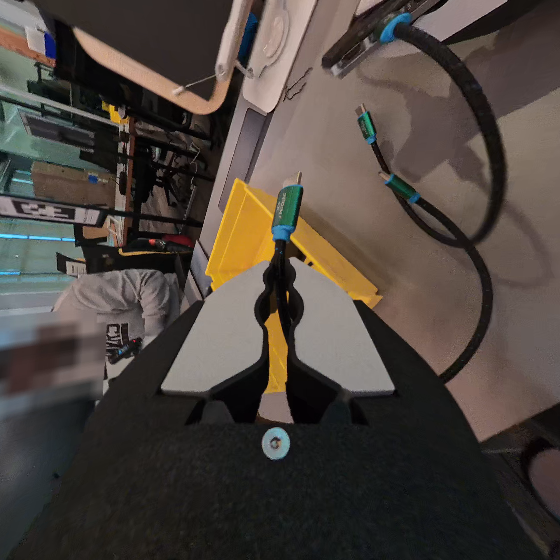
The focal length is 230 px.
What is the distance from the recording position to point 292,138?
1.450ft

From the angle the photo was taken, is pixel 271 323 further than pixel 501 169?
Yes

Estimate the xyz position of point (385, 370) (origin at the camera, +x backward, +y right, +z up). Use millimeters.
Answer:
(-68, 30, -26)

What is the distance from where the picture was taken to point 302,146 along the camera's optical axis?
423mm

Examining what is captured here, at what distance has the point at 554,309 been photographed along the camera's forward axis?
7.83 inches

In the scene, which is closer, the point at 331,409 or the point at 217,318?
the point at 331,409

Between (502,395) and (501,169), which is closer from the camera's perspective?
(501,169)

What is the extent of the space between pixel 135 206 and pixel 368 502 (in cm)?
276.0

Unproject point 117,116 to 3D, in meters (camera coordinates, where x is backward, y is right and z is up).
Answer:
(-1.831, -1.270, 1.274)

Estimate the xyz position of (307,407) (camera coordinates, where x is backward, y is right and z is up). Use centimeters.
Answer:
(-36.8, 4.3, -19.9)

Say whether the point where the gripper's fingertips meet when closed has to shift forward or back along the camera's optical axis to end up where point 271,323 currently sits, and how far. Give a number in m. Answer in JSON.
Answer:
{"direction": "forward", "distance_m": 0.313}

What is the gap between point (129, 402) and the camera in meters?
0.060

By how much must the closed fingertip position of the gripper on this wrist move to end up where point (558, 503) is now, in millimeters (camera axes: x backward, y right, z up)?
(-406, 651, -532)

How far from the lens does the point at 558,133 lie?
0.196m

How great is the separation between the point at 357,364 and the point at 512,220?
25.7 centimetres

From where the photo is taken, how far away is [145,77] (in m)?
0.387

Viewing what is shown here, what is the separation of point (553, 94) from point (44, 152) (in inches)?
255.74

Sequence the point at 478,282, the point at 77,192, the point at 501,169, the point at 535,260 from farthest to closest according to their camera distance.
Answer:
the point at 77,192 > the point at 478,282 > the point at 535,260 > the point at 501,169

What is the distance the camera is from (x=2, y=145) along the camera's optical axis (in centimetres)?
419.5

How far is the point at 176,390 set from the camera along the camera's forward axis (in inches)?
2.47

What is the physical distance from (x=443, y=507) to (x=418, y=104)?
36.8cm

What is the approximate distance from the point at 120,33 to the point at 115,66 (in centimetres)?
4.4

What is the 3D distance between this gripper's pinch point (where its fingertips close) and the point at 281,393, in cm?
41.0

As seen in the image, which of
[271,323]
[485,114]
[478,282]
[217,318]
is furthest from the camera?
[271,323]

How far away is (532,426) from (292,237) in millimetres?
396

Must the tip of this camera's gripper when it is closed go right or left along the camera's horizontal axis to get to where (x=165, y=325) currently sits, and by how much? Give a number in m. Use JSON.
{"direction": "left", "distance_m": 0.508}

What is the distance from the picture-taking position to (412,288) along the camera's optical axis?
0.933ft
